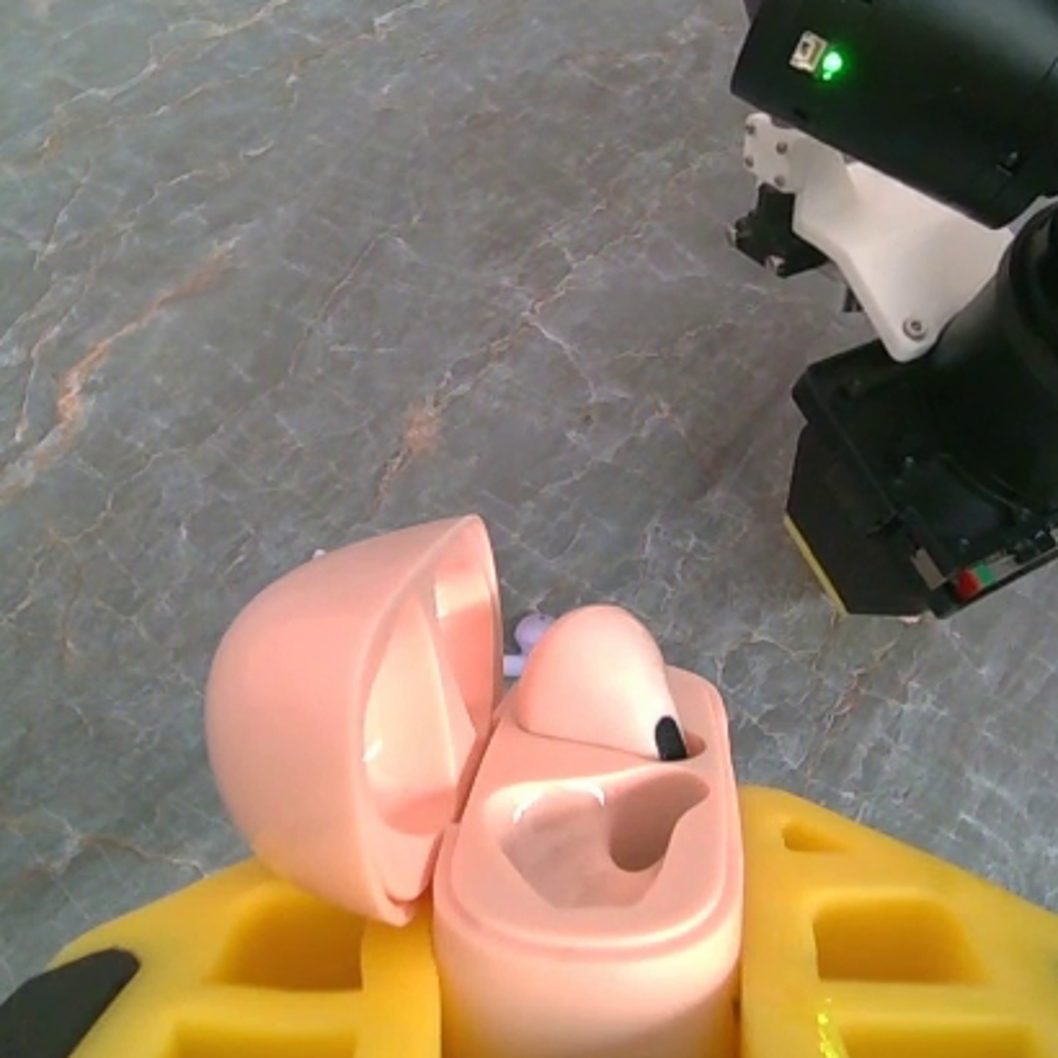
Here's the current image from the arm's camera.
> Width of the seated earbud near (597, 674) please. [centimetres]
It's about 1.2cm across.
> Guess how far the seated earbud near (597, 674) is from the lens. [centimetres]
Estimated at 8.1cm.
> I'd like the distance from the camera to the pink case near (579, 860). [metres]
0.071m.
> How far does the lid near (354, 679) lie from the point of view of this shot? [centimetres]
About 6.3cm from the camera.
